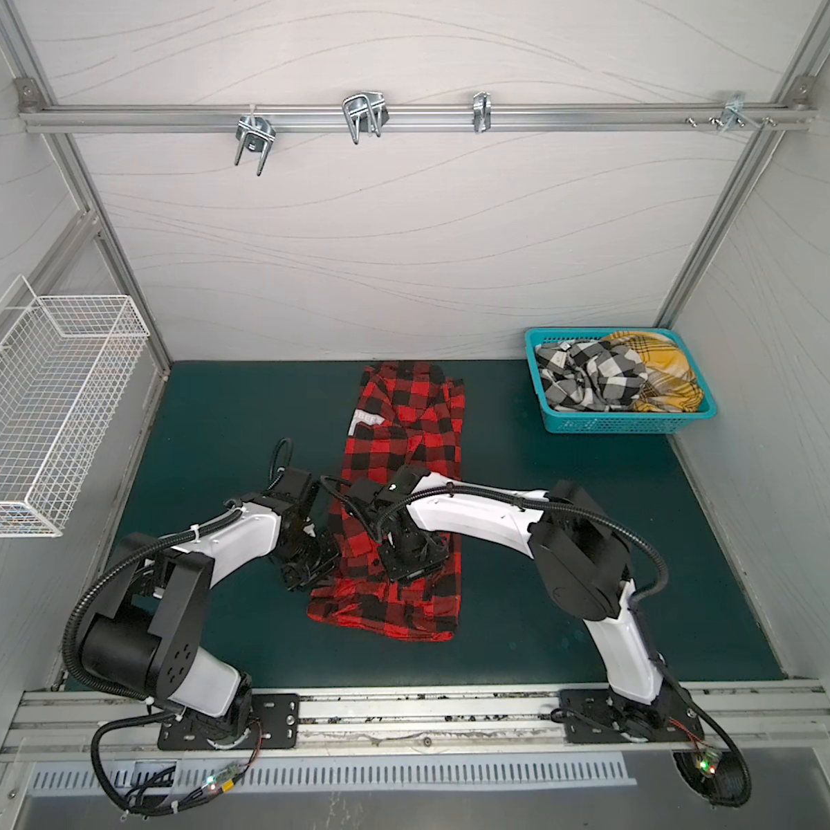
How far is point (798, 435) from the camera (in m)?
0.825
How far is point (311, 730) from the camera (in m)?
0.747
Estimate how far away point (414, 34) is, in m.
0.759
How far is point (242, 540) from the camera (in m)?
0.595
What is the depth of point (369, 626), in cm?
83.7
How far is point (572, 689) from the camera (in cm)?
77.6
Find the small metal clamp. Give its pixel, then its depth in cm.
(481, 119), 80.1 cm
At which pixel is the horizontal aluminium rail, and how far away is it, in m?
(251, 122), 0.798 m
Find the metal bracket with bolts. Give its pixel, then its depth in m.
(735, 108), 0.787 m
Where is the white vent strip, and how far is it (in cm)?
(182, 777), 71.1 cm
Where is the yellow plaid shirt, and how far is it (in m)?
(670, 384), 1.052 m
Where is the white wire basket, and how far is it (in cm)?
(7, 442), 69.8 cm
